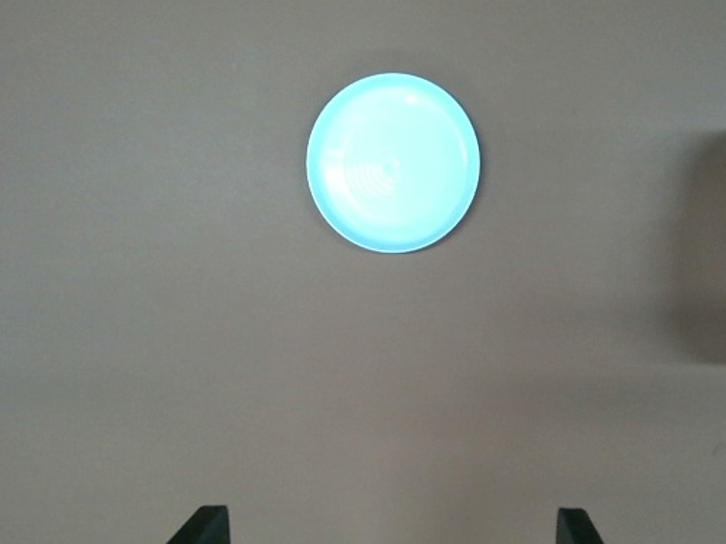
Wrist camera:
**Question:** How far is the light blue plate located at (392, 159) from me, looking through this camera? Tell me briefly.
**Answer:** Depth: 59.9 cm.

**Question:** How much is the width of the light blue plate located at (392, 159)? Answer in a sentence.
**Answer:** I'd estimate 18.4 cm.

